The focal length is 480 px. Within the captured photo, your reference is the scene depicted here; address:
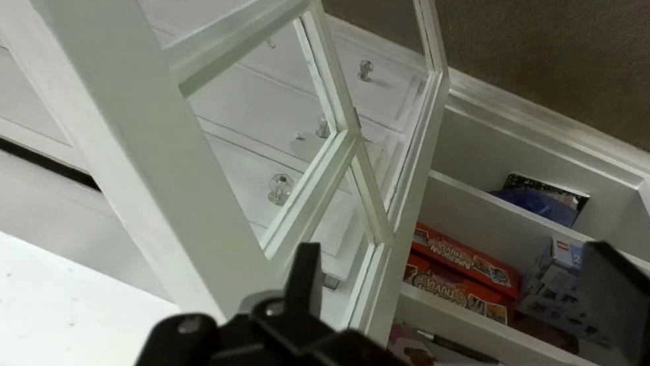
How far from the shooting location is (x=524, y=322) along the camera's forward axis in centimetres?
88.6

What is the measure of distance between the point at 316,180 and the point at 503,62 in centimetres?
87.3

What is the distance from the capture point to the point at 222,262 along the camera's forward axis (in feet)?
0.81

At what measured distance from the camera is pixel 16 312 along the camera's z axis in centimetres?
51.7

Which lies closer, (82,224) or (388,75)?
(82,224)

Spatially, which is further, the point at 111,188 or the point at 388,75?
the point at 388,75

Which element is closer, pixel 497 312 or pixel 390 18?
pixel 497 312

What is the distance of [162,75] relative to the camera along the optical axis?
226 mm

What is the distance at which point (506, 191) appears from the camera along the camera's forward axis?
1.11m

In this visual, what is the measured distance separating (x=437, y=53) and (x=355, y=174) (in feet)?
1.84

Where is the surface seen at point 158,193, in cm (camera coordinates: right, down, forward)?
(-7.1, 0.5, 21.3)

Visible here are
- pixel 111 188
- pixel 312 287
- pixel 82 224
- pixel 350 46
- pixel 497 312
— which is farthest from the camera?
pixel 350 46

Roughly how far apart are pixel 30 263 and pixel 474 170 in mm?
935

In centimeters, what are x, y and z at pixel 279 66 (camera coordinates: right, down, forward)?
(-8.1, -21.2, 89.0)

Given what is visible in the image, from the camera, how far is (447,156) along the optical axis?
115.0cm

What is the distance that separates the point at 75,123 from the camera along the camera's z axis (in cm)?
19.9

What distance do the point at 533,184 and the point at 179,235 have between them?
3.466ft

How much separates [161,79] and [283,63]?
69.8cm

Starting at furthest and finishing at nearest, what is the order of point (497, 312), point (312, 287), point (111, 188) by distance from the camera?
point (497, 312) > point (111, 188) > point (312, 287)

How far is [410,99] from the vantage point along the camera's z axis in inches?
35.85

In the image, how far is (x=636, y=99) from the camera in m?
1.04

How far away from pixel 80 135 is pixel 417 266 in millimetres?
689

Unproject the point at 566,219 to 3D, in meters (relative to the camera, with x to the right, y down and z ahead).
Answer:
(0.553, 0.084, 1.062)
